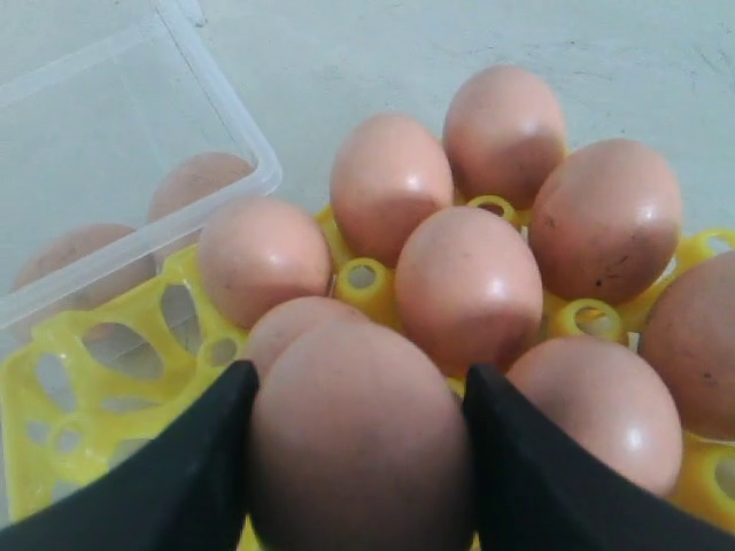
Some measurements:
Ranking point (373, 69) and point (416, 179) by depth, the farther comes out as point (373, 69).
Measured from the camera, point (345, 57) is 0.330 metres away.
Given point (720, 414) and point (120, 510), the farther one from the lens is point (720, 414).
Point (29, 111) appears at a camera distance of 0.355 metres.
Point (120, 510) lies at a distance from point (345, 57) of about 0.300 metres.
The scene depth at point (315, 122) is 0.302 metres.
